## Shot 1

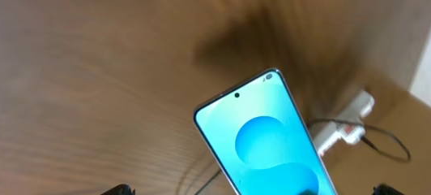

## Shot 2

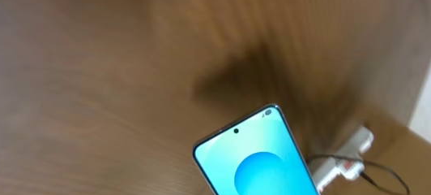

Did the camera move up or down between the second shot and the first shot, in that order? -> Down.
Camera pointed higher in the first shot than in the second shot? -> No.
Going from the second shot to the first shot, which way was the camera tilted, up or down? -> Down.
